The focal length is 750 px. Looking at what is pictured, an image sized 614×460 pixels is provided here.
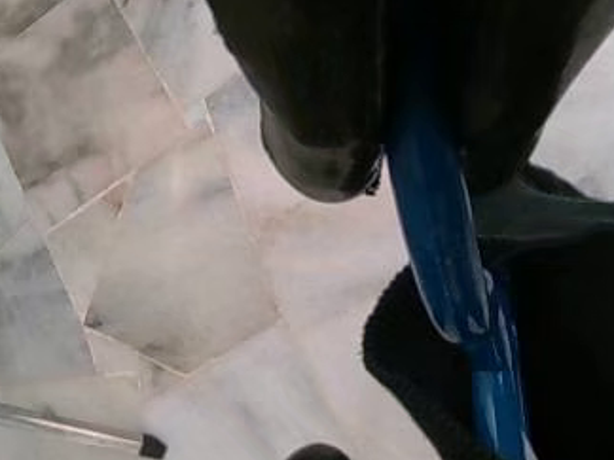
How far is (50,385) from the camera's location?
0.994 meters

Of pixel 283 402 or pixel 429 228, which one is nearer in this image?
pixel 429 228

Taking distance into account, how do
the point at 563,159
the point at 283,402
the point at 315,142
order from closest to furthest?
the point at 315,142
the point at 563,159
the point at 283,402

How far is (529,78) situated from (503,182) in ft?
0.071

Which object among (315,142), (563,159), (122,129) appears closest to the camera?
(315,142)

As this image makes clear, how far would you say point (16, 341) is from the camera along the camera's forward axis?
1.029 m

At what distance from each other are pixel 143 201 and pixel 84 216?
0.097 metres

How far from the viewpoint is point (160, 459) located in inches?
35.68

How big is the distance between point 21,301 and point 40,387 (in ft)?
0.393

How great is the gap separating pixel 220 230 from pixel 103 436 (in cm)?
27.8

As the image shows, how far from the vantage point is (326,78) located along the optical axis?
6.7 cm

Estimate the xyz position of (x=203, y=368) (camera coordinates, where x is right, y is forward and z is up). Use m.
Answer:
(-0.123, 0.890, -0.165)

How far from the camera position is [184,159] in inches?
36.64

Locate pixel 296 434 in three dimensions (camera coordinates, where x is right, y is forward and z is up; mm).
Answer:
(-12, 825, -227)

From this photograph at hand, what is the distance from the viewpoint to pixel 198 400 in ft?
2.915

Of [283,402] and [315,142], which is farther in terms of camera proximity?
[283,402]

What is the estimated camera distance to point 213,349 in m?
0.886

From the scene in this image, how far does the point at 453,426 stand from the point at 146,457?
0.856 metres

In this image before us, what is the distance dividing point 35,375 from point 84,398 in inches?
3.54

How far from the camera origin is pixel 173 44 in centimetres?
95.6

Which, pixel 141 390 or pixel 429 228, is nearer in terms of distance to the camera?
pixel 429 228

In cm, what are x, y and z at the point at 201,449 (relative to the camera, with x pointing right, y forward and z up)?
(-12.4, 88.1, -26.0)

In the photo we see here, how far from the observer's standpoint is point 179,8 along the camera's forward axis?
0.957 m
